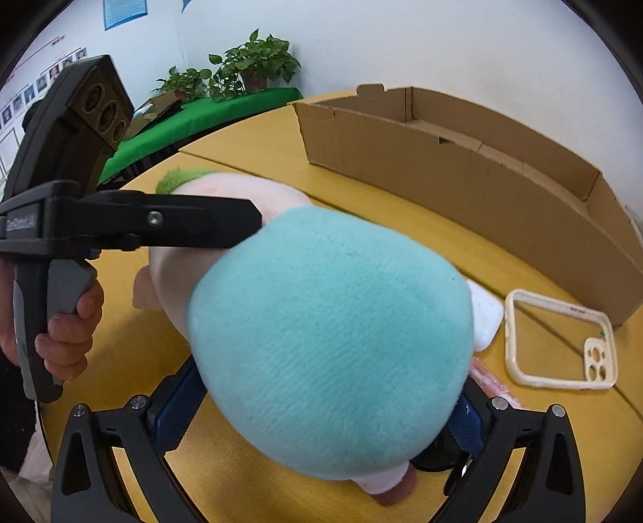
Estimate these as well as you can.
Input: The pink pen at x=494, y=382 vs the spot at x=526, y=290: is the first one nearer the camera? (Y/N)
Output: Y
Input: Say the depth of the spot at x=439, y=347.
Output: 0.061 m
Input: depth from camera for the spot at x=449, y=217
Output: 0.193 m
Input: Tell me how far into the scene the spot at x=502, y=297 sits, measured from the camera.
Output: 0.143 m
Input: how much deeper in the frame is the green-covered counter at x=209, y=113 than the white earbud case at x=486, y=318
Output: 0.657 m
